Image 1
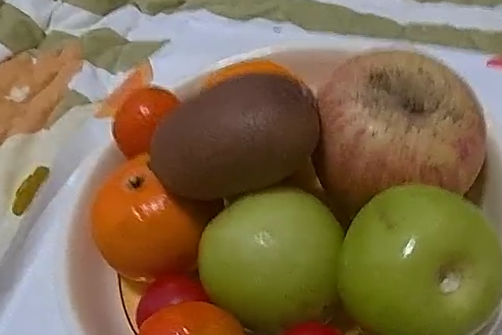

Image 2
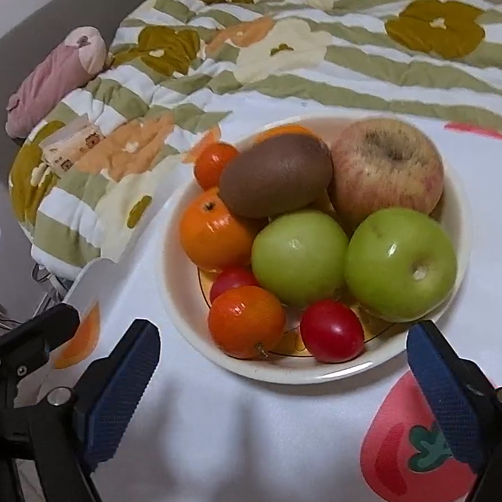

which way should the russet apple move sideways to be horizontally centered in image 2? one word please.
Left.
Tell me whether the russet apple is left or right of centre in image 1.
Right.
